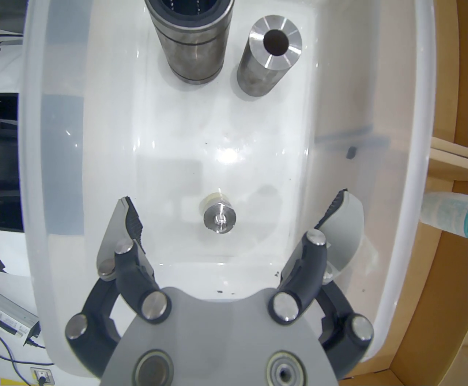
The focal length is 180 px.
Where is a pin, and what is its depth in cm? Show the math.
Position in the image: (219, 218)
Edge pixels: (203, 221), (231, 206)
Size in pixels = √((231 - 203)² + (221 - 206)²) = 32 px
Physical size ≈ 2.4 cm
Distance = focal length × physical size / size in pixels = 180 × 2.4 / 32 = 13.5 cm
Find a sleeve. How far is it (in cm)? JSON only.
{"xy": [268, 58], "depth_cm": 11.6}
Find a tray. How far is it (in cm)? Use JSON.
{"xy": [403, 182], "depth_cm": 9.1}
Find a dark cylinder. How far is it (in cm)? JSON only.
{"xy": [194, 39], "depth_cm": 10.0}
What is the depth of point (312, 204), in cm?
17.2
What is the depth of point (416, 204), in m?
0.090
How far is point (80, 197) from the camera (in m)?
0.161
